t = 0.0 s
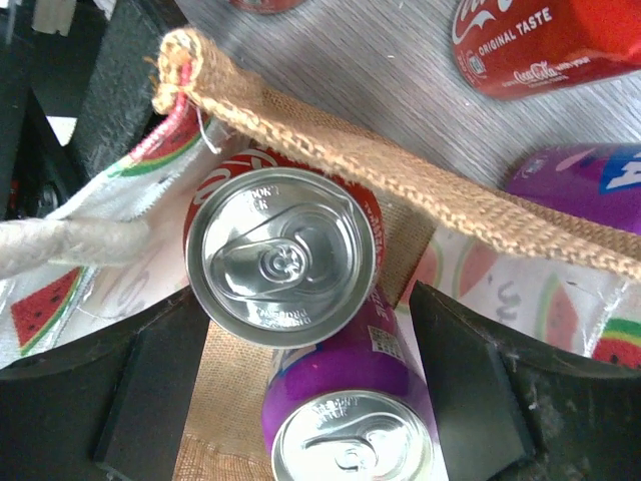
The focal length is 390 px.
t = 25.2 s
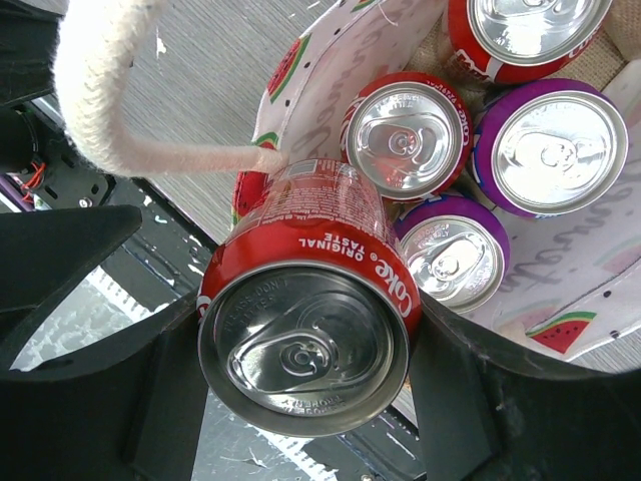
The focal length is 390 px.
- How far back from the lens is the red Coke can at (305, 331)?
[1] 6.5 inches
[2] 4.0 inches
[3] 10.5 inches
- [2] 4.0 inches
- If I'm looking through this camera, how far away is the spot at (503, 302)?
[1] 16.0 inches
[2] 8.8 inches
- [2] 8.8 inches
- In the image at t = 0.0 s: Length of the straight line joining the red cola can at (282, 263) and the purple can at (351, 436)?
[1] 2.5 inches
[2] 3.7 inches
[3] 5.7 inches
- [1] 2.5 inches
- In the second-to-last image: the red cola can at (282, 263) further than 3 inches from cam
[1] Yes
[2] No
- [1] Yes
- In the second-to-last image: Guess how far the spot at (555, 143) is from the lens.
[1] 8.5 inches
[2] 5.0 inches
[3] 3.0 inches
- [1] 8.5 inches
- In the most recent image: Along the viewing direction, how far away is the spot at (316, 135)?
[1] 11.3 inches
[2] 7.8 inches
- [2] 7.8 inches
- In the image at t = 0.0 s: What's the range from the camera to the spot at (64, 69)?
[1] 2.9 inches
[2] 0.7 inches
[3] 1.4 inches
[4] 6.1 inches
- [4] 6.1 inches
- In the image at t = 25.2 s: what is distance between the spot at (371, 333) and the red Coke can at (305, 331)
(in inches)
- 0.7 inches
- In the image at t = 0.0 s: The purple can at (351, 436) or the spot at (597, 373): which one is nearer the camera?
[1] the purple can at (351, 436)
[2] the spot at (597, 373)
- [2] the spot at (597, 373)
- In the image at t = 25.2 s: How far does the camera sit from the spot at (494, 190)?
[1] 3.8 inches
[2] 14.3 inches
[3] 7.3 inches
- [3] 7.3 inches
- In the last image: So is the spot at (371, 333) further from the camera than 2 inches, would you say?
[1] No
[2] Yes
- [2] Yes
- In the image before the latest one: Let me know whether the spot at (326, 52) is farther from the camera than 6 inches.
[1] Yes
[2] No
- [1] Yes
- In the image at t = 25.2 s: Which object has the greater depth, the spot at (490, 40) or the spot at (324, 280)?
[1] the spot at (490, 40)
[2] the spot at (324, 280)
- [1] the spot at (490, 40)
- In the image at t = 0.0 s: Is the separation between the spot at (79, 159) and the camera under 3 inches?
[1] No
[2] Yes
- [1] No
